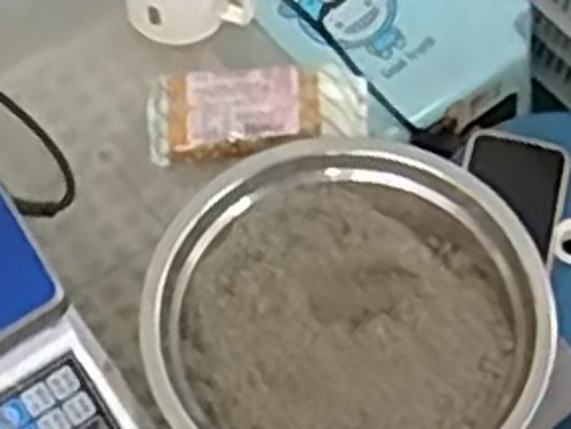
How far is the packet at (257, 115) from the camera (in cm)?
74.0
